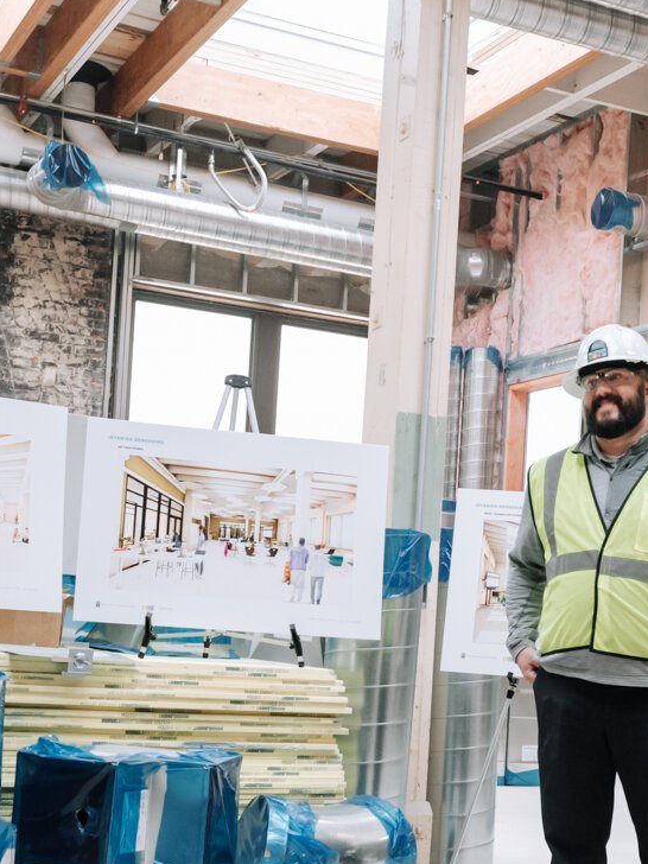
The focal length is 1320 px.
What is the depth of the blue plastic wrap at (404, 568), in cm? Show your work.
Edge pixels: (407, 528), (407, 595)
True size ≈ 21.8 cm
Apparent size = 595 - 528 = 67 px
Distance = focal length · true size / apparent size = 1320 · 21.8 / 67 = 429.5 cm
